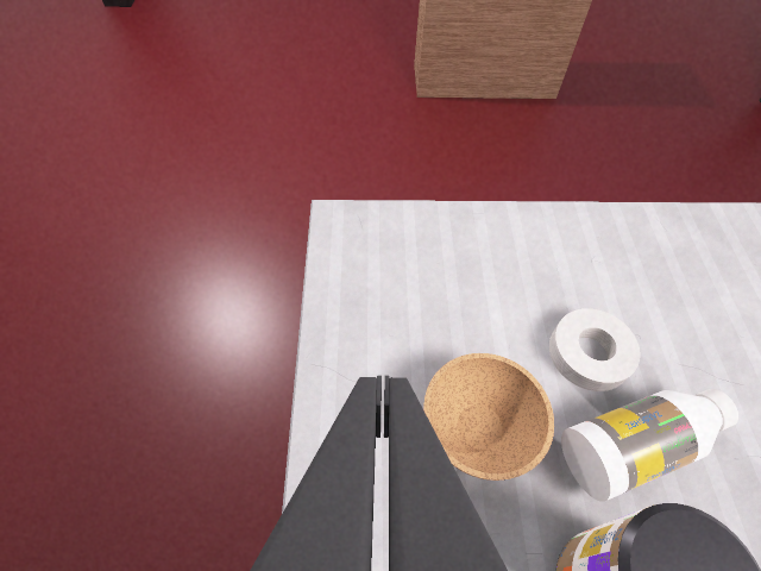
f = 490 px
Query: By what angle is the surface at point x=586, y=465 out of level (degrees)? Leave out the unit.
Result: 90
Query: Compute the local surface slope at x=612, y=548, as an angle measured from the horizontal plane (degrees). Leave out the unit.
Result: 90
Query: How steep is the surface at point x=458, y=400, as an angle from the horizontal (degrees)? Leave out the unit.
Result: 41
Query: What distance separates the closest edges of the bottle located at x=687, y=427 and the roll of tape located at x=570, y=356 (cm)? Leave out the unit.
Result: 2.1
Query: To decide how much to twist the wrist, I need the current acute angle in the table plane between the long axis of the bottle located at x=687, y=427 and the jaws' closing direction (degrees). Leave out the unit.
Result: 21
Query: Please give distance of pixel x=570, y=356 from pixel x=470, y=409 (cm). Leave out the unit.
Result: 9.7
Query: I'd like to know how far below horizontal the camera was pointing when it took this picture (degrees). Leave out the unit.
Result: 56
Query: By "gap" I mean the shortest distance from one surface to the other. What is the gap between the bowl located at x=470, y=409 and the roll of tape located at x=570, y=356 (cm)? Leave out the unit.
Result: 4.5
